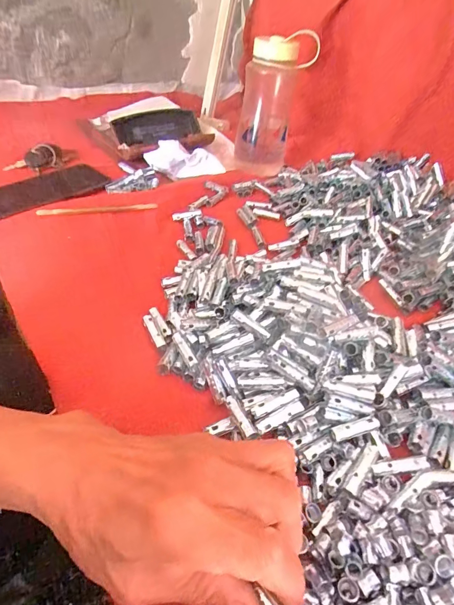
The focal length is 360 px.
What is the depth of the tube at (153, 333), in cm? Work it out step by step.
Edges: (144, 315), (162, 347)
Actual span: about 3.4 cm
Span in pixels = sqrt((162 - 144)^2 + (347 - 315)^2) = 37 px
Distance = focal length * actual span / span in pixels = 360 * 3.4 / 37 = 33.1 cm
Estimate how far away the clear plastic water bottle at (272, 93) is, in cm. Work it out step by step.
Edges: (299, 30), (254, 174)
Actual span: about 25.2 cm
Span in pixels = sqrt((299 - 254)^2 + (174 - 30)^2) = 151 px
Distance = focal length * actual span / span in pixels = 360 * 25.2 / 151 = 60.1 cm
